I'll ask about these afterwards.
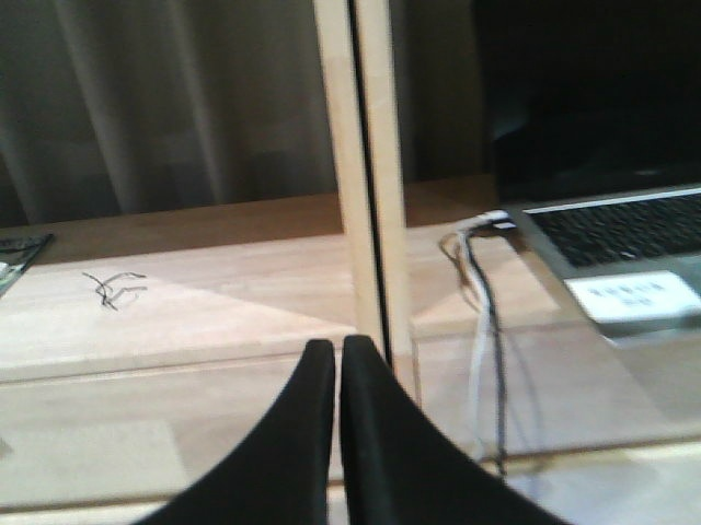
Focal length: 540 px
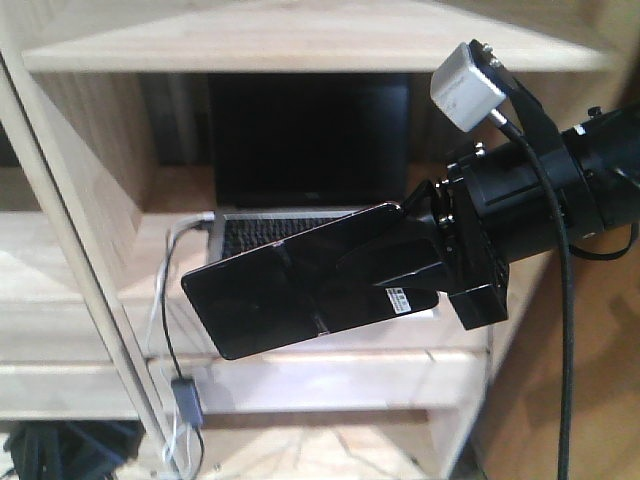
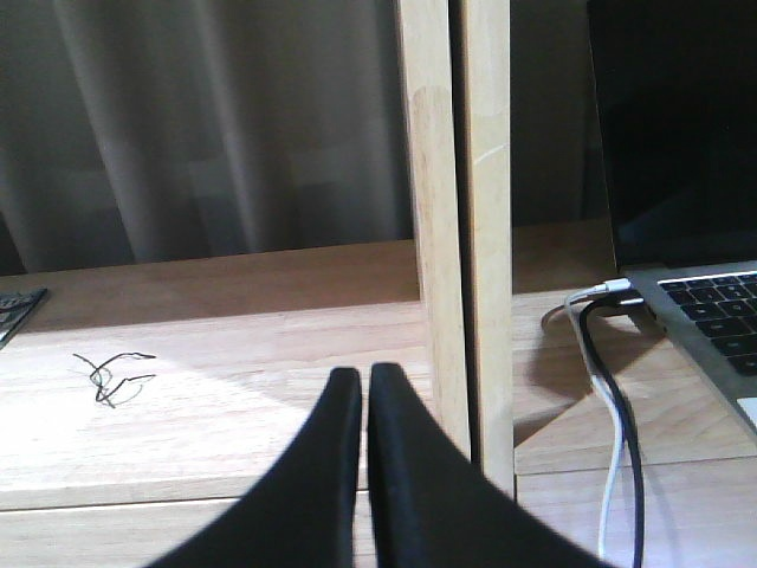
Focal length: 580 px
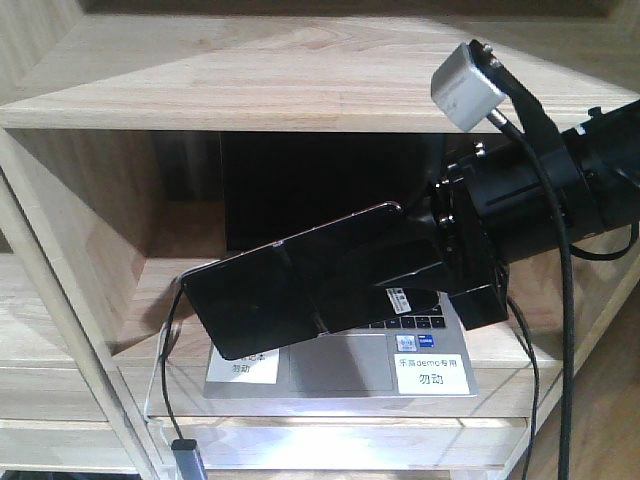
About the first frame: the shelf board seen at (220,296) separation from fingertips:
379mm
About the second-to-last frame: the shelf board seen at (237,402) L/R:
left
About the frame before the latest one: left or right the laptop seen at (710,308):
right
